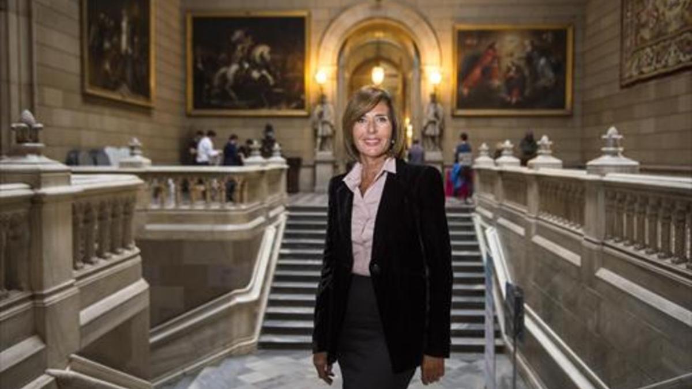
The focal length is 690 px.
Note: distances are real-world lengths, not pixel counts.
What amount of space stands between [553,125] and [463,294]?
9823 millimetres

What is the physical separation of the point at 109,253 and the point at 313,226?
278 inches

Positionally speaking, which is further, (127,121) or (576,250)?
(127,121)

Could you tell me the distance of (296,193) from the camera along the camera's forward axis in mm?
18562

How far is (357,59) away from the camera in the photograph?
28.7 m

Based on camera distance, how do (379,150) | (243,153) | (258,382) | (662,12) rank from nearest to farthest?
1. (379,150)
2. (258,382)
3. (662,12)
4. (243,153)

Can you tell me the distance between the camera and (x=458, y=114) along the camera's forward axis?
746 inches

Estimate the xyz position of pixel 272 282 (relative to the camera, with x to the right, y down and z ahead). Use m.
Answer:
(-1.17, 1.40, 10.97)

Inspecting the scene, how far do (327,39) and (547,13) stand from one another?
6.04 meters

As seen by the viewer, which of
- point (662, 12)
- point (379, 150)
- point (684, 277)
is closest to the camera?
point (379, 150)

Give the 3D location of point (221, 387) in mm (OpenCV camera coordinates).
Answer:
(-1442, 2242, 7992)

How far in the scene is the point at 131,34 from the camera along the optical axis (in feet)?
49.9

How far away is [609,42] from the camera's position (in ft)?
54.2

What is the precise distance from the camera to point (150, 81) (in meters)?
16.5

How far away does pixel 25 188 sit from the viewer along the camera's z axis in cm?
427

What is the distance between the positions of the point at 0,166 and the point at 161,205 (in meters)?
5.81

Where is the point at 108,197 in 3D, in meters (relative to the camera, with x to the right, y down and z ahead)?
(-2.04, 0.02, 5.92)

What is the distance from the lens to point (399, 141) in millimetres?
2768

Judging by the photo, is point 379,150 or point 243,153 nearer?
point 379,150

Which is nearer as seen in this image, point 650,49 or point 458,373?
point 458,373

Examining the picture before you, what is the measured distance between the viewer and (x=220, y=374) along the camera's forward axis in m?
8.60

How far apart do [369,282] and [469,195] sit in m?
14.8

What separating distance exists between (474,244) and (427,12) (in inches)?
361
